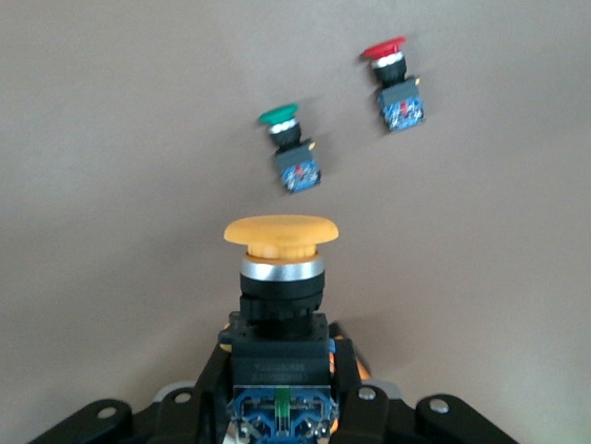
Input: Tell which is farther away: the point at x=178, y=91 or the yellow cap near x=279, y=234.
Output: The point at x=178, y=91 is the more distant one.
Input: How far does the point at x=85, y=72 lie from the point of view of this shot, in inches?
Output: The depth is 15.0 inches.
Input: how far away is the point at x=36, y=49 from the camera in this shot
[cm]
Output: I'd say 37.4 centimetres.
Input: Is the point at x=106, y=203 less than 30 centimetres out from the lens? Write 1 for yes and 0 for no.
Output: 0
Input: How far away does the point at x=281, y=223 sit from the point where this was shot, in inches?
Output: Close to 5.8 inches.
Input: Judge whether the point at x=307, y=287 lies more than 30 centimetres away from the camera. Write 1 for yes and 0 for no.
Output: 0
